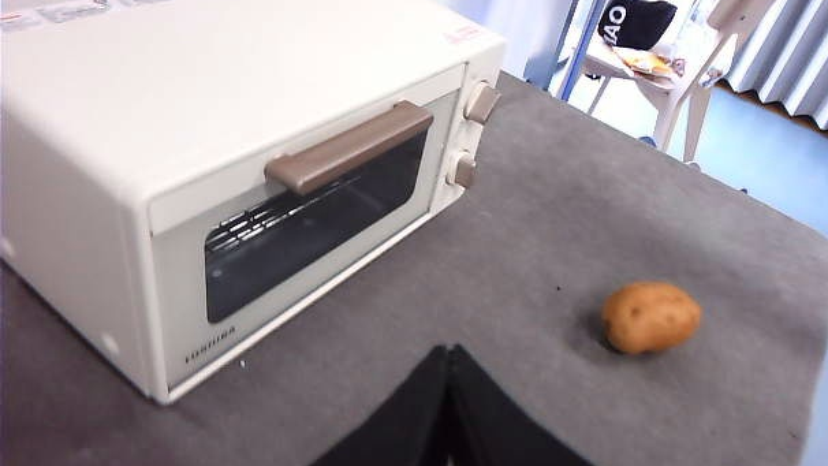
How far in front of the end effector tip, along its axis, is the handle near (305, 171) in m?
0.250m.

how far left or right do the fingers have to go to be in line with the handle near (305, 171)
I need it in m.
Left 0.084m.

